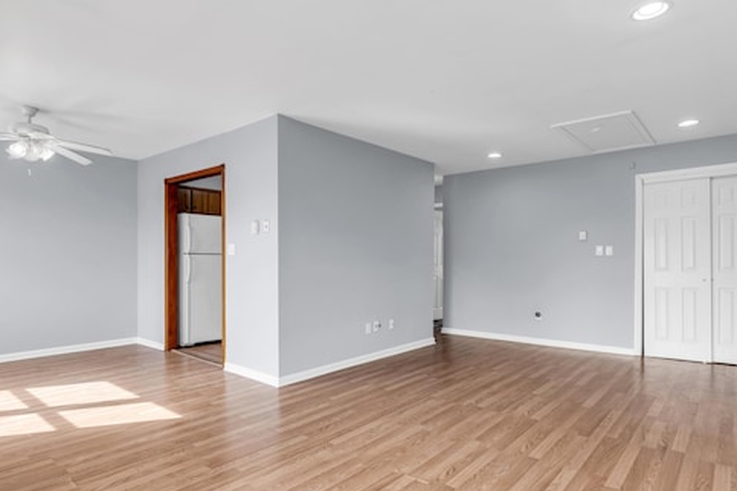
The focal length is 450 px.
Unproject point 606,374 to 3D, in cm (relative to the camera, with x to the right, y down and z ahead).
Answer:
(237, 130, 463)

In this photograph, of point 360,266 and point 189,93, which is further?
point 360,266

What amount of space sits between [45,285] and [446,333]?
538cm

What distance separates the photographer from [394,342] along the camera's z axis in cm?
545

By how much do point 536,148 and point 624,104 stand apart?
1.53 metres

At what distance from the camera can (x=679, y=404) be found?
3721 millimetres

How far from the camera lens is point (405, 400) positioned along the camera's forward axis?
3710mm

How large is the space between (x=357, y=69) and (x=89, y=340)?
483 centimetres

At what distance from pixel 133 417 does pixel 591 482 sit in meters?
3.02

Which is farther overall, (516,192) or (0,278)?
(516,192)

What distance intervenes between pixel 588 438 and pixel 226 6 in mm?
3359

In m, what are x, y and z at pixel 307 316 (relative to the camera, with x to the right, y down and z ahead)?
(-0.60, 0.69, 4.36)

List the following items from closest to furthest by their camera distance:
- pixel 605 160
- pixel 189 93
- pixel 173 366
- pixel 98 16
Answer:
1. pixel 98 16
2. pixel 189 93
3. pixel 173 366
4. pixel 605 160

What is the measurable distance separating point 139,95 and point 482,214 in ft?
15.5

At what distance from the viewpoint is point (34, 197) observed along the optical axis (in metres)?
5.11

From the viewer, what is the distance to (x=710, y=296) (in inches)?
204

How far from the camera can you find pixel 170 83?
3.39m

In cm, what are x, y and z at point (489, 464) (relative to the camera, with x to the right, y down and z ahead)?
(68, 125, 258)

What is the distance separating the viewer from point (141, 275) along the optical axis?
6028 mm

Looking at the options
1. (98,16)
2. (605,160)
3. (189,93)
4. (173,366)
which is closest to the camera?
(98,16)

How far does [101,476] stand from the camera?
7.64ft

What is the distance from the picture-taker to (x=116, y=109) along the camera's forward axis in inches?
156

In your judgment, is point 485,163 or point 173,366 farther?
point 485,163
